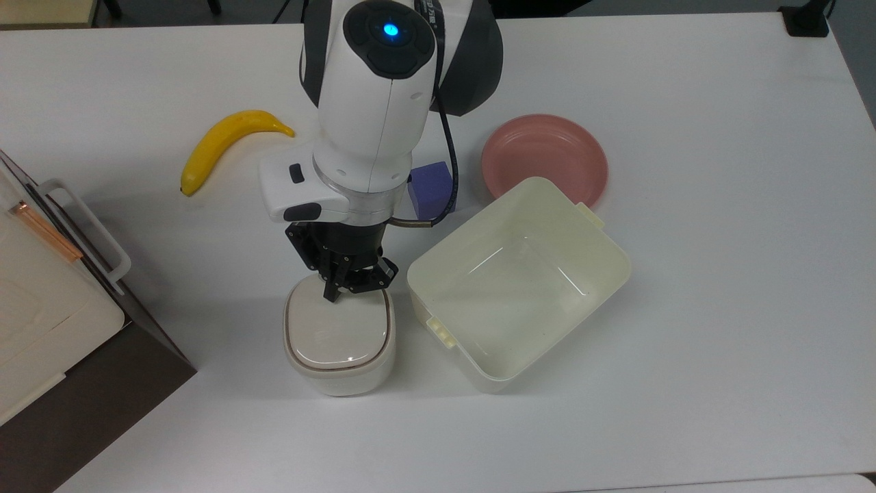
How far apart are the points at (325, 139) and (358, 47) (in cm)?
9.2
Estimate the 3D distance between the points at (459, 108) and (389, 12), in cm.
14.3
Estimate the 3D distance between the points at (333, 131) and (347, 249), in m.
0.148
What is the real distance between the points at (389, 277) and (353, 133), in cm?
21.5
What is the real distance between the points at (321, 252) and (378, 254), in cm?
5.8
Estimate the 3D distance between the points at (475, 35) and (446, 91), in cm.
5.3
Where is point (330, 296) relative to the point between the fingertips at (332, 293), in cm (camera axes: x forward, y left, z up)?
-1.4, -0.1, -0.3
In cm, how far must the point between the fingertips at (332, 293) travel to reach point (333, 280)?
4.7
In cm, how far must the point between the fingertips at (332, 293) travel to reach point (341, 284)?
4.9
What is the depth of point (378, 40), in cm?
43.4
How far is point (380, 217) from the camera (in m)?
0.552
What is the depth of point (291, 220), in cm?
52.8
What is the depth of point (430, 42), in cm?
45.1
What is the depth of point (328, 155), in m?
0.504
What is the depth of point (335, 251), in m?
0.594
